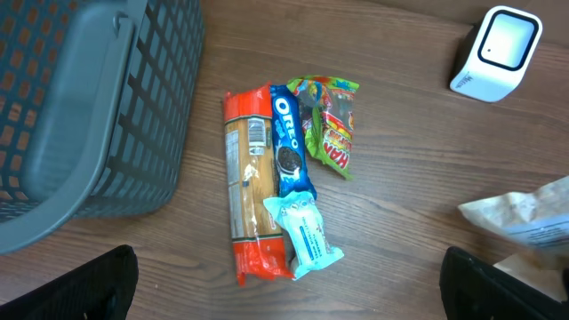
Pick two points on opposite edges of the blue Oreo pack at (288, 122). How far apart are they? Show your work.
Physical span ≈ 17.3 cm
Opposite edges: (284, 85), (297, 191)
Apparent span = √((297 − 284)² + (191 − 85)²) = 107 px
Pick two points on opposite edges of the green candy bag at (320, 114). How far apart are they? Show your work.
Physical span ≈ 13.6 cm
Opposite edges: (317, 158), (323, 76)
Apparent span = √((323 − 317)² + (158 − 76)²) = 82 px
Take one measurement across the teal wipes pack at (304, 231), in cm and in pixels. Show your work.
Physical span ≈ 11.1 cm
Opposite edges: (289, 194), (319, 268)
Apparent span = √((319 − 289)² + (268 − 194)²) = 80 px
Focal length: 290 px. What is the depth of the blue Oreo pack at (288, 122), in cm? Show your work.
Depth = focal length × physical span / apparent span = 290 × 17.3 / 107 = 46.9 cm
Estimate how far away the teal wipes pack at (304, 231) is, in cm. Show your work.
Depth = focal length × physical span / apparent span = 290 × 11.1 / 80 = 40.2 cm
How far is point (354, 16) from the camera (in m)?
0.550
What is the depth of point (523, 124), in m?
0.499
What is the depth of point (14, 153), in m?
0.434
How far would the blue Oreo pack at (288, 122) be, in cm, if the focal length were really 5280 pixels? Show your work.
Depth = focal length × physical span / apparent span = 5280 × 17.3 / 107 = 853.7 cm
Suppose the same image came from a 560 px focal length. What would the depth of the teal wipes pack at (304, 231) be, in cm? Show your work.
Depth = focal length × physical span / apparent span = 560 × 11.1 / 80 = 77.7 cm
